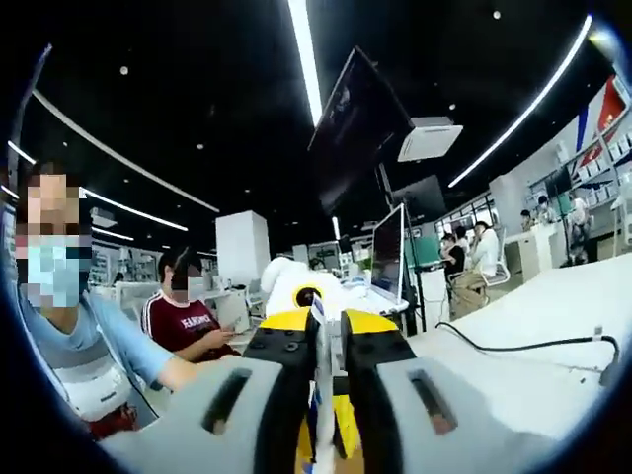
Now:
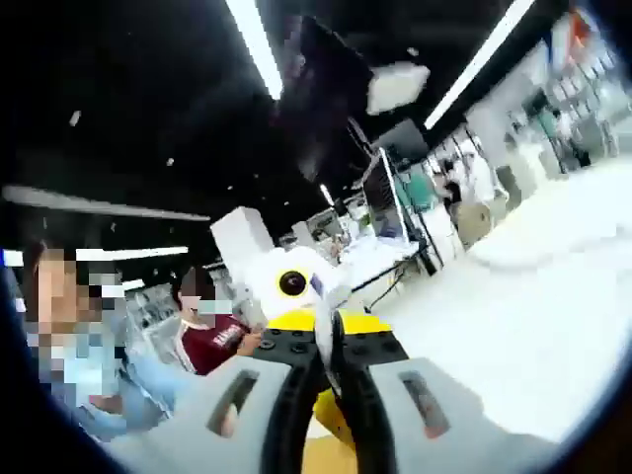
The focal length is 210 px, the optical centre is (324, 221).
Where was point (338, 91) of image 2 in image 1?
[375, 136]
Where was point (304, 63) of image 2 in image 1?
[348, 99]
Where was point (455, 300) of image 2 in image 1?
hidden
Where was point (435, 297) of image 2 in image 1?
hidden
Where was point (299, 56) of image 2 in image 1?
[345, 91]
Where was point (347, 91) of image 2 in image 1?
[383, 138]
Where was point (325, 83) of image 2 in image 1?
[366, 124]
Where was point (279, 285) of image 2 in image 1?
moved
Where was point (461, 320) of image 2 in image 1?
hidden
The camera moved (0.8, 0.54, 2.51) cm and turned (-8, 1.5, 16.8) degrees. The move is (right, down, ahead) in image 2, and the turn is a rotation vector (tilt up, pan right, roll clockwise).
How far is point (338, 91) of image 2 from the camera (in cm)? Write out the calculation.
Match in image 1: (375, 136)
Lens distortion: too large to triangulate
Depth ≈ 49.5 cm
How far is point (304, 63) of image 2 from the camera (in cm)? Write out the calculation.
Match in image 1: (348, 99)
Lens distortion: too large to triangulate
Depth ≈ 52.4 cm
